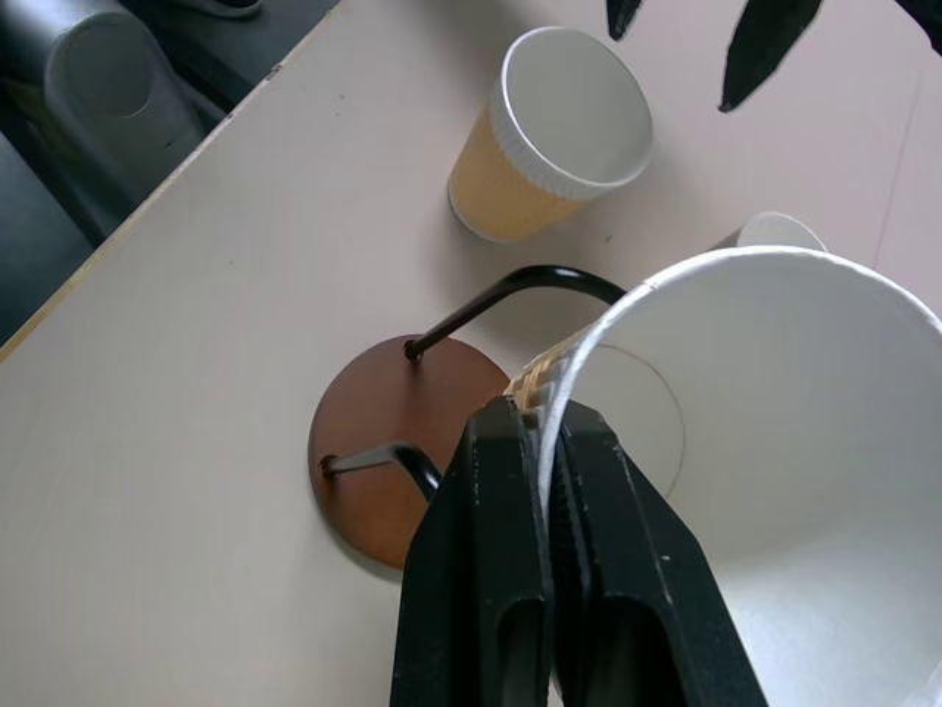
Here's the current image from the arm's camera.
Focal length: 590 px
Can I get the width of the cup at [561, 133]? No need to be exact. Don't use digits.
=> Seven centimetres.
